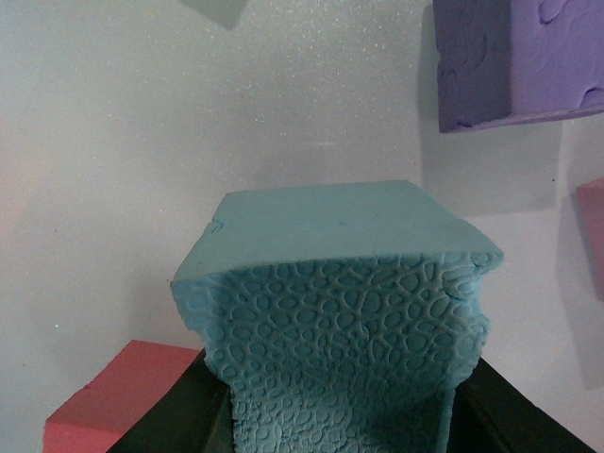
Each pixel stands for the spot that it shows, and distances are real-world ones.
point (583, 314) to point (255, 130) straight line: 162 millimetres
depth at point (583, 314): 163 millimetres
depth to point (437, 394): 69 millimetres
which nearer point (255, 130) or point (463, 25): Point (463, 25)
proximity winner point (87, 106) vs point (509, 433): Point (509, 433)
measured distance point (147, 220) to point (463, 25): 139 millimetres
